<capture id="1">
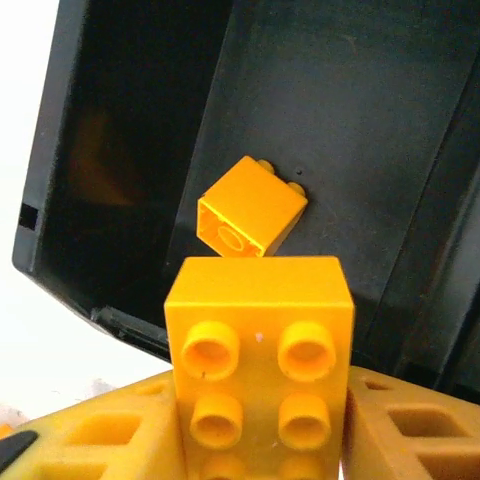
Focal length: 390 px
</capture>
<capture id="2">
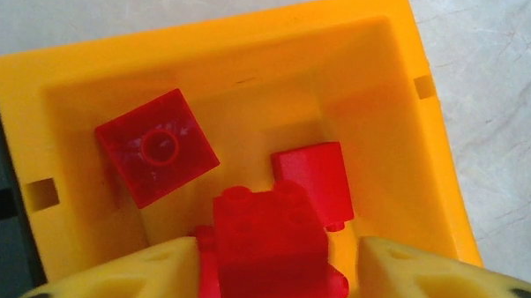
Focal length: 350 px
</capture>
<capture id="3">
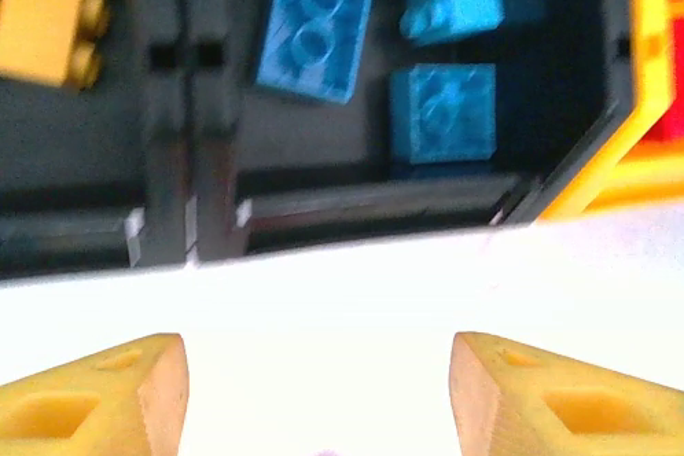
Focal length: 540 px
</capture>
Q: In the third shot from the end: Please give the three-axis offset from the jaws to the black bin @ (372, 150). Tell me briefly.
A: Estimate: 1.7 inches right, 1.4 inches up and 3.5 inches forward.
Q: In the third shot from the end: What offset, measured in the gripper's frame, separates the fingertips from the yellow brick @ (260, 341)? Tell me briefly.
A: Estimate: 0.0 inches left, 1.1 inches up and 0.6 inches back.
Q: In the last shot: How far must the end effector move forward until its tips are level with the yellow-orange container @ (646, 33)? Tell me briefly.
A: 3.1 inches in the pointing direction.
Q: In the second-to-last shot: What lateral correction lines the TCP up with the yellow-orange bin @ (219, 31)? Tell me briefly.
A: Approximately 0.6 inches left.
